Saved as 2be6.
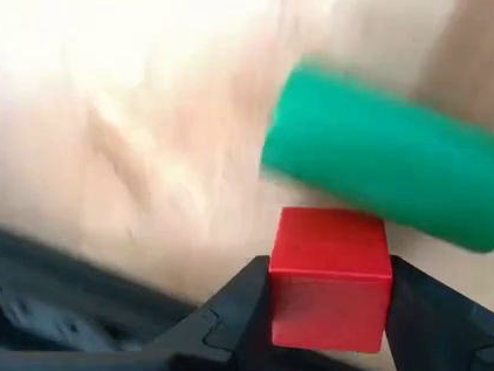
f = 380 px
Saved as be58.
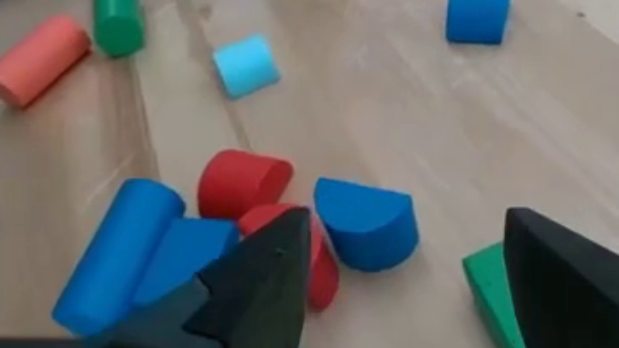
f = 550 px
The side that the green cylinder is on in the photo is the left.
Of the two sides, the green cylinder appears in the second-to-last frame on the right.
